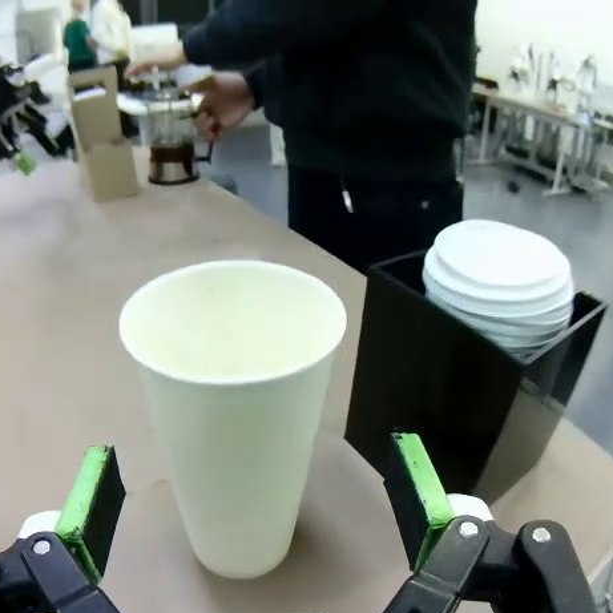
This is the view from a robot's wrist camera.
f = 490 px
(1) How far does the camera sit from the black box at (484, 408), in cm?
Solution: 21.7
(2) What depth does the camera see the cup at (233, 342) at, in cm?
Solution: 23.6
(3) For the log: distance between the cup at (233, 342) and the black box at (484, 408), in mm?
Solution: 129
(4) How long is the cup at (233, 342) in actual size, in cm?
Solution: 13.0
